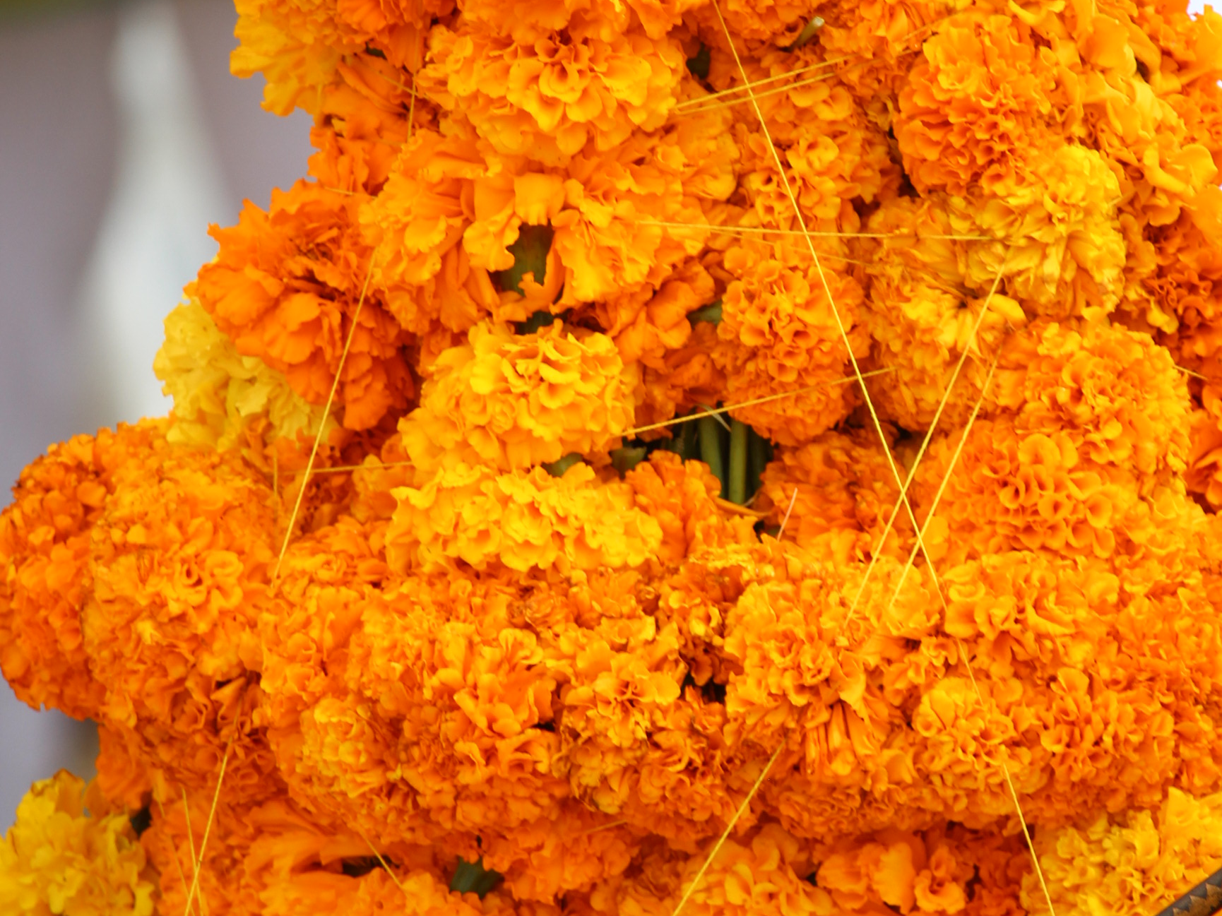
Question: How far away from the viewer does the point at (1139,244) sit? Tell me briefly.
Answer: Around 81.3cm.

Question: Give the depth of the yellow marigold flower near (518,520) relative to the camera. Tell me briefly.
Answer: Close to 77.6cm.

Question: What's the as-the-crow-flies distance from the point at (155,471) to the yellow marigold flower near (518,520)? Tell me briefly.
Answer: Just about 10.5cm.

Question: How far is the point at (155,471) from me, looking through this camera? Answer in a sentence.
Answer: The camera is 83.0cm from the point at (155,471).

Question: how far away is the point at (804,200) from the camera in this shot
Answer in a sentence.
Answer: The point at (804,200) sits about 80.3cm away.

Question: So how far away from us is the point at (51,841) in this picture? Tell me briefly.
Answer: Depth: 85.0cm.

